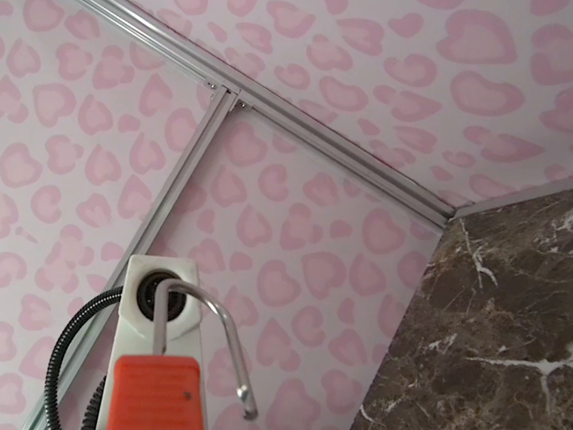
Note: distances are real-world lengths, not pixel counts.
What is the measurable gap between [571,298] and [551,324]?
1.12 inches

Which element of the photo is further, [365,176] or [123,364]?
[365,176]

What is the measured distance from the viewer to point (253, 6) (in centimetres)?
63.9

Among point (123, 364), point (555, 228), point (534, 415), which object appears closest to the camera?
point (123, 364)

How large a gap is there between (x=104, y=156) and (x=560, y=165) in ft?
1.984

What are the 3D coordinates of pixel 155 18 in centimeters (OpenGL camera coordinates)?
(-22.0, 31.0, -75.1)

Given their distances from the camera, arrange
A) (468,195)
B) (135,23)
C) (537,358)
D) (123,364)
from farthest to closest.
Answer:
(468,195) → (135,23) → (537,358) → (123,364)

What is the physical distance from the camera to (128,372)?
0.096 metres

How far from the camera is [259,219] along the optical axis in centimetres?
78.8

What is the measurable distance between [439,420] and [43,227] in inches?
23.12

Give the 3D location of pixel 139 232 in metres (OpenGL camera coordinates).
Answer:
(-0.227, -0.026, -0.685)

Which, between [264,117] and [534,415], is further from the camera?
[264,117]

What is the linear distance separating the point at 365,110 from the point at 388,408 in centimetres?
38.3

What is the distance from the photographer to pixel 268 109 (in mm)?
787

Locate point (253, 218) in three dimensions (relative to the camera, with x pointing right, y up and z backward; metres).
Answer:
(-0.062, -0.006, -0.785)

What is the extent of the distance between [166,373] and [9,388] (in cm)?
68.7

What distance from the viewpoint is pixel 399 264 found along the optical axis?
0.849 m

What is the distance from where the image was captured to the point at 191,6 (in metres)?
0.687

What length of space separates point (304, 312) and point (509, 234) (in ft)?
0.957

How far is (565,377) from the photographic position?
19.25 inches

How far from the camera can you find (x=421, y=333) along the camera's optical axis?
2.289 ft

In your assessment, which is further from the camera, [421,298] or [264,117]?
[264,117]

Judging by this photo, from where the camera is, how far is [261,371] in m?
0.752
